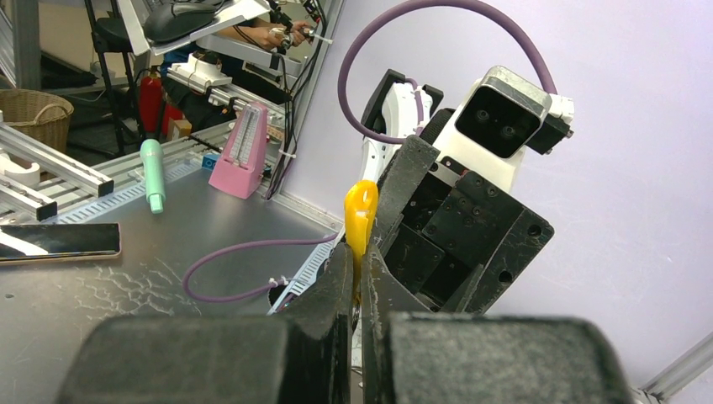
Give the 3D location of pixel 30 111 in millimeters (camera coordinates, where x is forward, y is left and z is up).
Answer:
(1683, 1540, 442)

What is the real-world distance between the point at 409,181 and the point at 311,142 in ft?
2.150

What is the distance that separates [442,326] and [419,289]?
19.6cm

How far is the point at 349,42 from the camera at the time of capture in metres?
0.731

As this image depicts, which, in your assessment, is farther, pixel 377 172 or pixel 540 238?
pixel 377 172

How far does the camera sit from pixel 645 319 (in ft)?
2.612

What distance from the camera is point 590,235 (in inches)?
29.79

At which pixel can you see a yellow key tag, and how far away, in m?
(361, 215), 0.141 m

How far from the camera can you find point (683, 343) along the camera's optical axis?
0.795 metres

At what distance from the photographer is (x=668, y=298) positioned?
765mm

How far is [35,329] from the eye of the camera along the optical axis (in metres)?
0.427

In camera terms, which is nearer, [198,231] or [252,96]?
[198,231]

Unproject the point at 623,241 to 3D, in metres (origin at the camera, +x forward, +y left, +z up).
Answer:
(0.744, -0.545, -0.072)

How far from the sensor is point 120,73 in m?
2.231

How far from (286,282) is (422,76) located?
0.475m

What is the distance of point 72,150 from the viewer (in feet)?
6.573

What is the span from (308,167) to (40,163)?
1.650 ft

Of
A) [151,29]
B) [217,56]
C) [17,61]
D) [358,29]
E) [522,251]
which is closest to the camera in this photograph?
[522,251]
